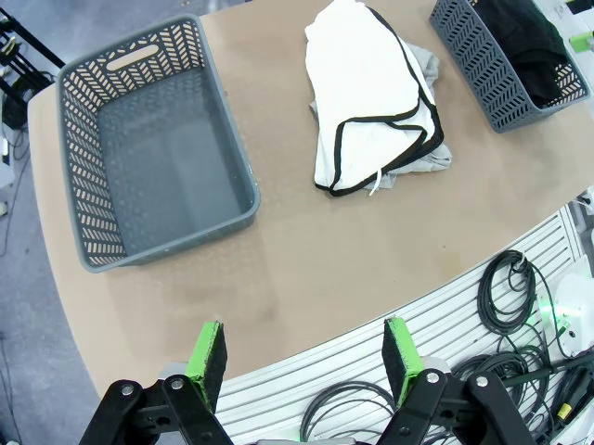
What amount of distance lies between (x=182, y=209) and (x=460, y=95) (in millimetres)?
518

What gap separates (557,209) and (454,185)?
261mm

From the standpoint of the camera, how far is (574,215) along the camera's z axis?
0.68m

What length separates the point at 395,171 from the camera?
475 millimetres

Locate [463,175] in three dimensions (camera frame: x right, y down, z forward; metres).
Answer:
(0.281, -0.080, 0.510)

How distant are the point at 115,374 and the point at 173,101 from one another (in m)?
0.44

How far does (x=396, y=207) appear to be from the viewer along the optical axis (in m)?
0.49

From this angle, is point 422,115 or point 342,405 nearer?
point 422,115

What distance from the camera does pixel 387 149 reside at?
1.508ft

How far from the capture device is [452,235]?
494 mm

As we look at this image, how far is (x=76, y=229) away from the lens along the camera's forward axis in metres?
0.33

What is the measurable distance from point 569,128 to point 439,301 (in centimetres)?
50.2

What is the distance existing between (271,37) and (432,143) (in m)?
0.33

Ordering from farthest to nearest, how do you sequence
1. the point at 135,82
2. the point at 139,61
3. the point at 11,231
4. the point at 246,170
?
the point at 11,231 > the point at 135,82 > the point at 139,61 > the point at 246,170

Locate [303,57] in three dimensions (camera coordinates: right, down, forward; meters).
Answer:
(0.014, -0.280, 0.519)

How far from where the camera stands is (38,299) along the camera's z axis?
1.22 meters

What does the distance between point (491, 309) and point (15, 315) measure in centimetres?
192.3

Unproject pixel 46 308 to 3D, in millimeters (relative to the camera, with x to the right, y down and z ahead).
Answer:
(-1156, 394, 1217)

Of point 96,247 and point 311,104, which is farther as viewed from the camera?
point 311,104

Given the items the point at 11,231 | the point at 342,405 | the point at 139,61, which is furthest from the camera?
the point at 11,231

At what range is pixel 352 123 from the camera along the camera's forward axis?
463 mm

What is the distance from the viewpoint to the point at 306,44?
0.52m

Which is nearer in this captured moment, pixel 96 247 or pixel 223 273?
pixel 96 247
